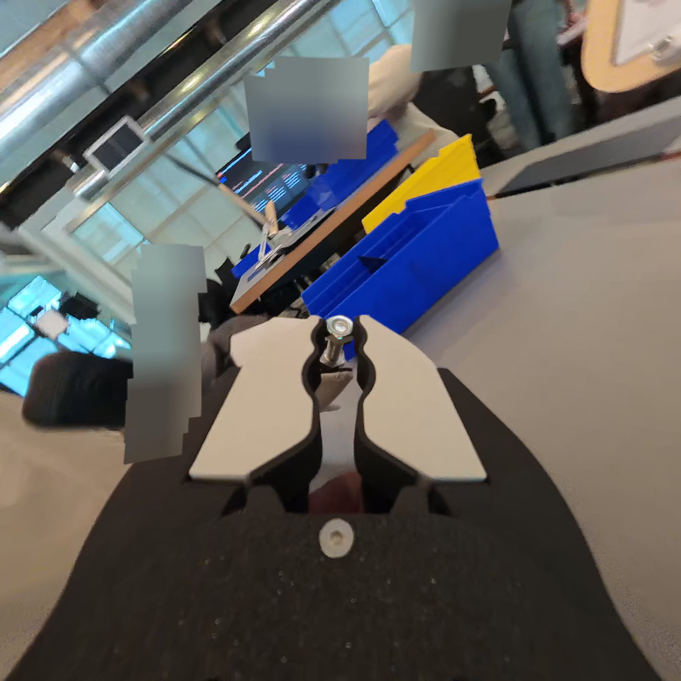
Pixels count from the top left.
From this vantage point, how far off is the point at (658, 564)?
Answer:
It's 13.5 centimetres away.
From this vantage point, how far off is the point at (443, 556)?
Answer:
It's 4.7 centimetres away.
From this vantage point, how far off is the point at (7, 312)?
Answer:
It's 349.5 centimetres away.
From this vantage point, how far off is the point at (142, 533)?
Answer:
It's 5.3 centimetres away.
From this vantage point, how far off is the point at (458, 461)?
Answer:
It's 6.6 centimetres away.
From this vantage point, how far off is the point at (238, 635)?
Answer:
It's 3.9 centimetres away.
